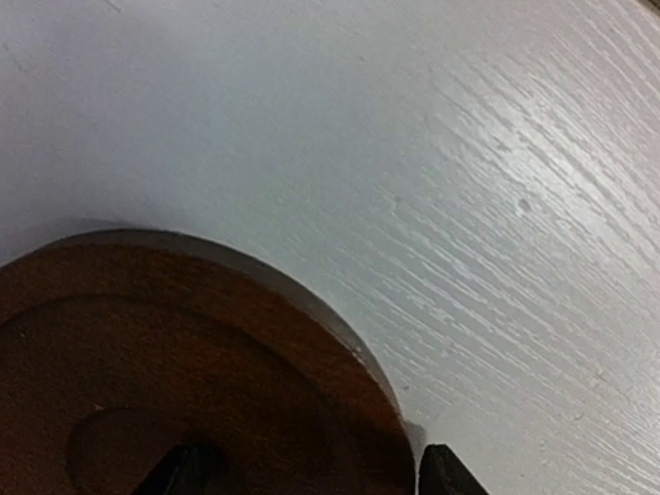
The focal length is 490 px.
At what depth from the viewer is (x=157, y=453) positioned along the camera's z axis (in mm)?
91

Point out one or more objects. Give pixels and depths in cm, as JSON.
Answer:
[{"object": "round brown coaster", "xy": [141, 384], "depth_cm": 8.6}]

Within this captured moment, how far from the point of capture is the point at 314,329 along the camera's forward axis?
0.082m

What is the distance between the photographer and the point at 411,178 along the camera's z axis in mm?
86

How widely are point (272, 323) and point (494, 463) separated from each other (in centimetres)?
6.3

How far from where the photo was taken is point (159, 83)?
0.081 m

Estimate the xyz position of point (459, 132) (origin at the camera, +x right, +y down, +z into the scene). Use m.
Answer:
(0.023, -0.020, 0.084)

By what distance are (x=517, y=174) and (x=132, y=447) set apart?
0.093m

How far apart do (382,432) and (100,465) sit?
0.060m

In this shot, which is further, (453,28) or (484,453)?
(484,453)

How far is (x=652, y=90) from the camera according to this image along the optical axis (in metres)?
0.083

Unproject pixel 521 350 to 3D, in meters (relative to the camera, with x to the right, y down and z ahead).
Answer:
(0.039, 0.022, 0.095)

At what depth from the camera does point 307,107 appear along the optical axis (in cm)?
8.3

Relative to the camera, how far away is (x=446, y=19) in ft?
0.260

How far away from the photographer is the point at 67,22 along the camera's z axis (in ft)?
0.252

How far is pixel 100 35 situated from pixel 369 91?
51 millimetres
